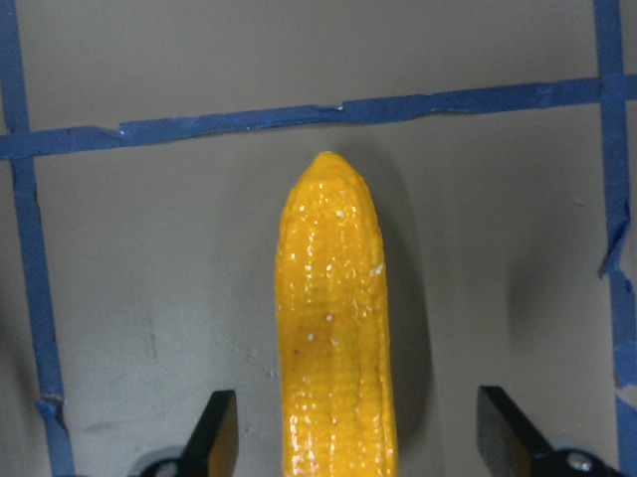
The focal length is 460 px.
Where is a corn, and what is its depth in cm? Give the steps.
Location: (330, 282)
Endpoints: (278, 318), (386, 313)
Span in the image = √((386 - 278)² + (318 - 313)²) = 108 px
True span ≈ 3.6 cm
Distance from the camera = focal length × true span / span in the image = 460 × 3.6 / 108 = 15.3 cm
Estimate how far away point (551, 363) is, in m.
0.185
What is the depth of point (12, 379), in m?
0.190
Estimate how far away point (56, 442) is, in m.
0.192
